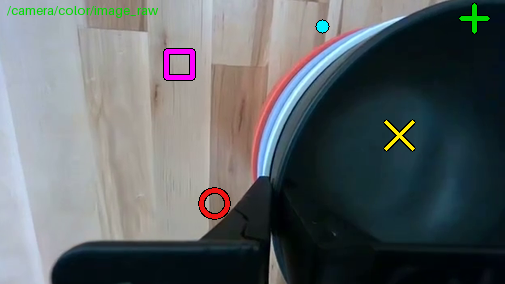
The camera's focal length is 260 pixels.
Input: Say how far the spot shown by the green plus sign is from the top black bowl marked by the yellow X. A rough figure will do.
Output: 2 inches
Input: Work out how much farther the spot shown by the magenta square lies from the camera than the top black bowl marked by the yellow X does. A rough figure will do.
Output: 2 inches
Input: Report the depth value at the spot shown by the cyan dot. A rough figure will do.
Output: 8 inches
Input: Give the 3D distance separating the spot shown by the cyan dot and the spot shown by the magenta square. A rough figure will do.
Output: 5 inches
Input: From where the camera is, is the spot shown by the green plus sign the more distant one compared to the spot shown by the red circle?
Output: No
